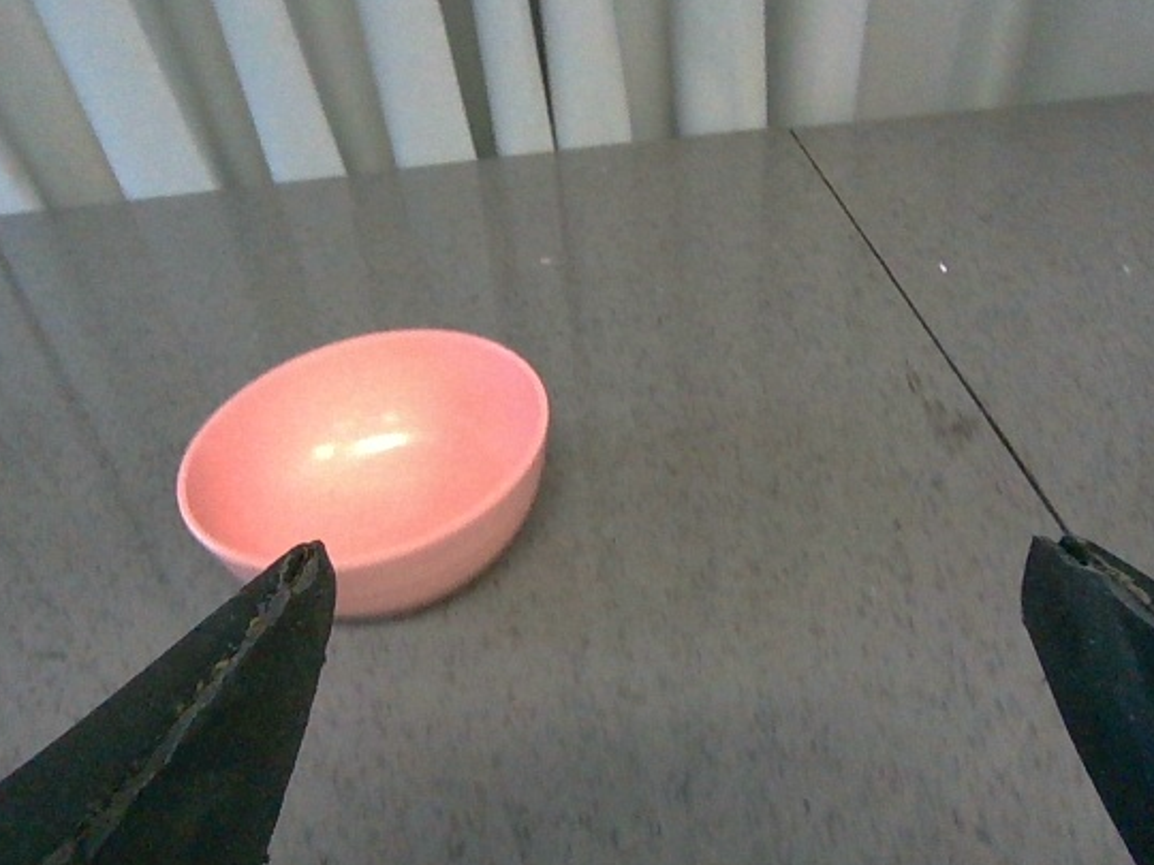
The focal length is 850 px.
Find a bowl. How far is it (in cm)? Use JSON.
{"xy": [390, 445], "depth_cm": 37.6}
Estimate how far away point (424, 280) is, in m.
0.521
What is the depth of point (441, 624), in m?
0.303
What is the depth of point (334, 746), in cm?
26.6
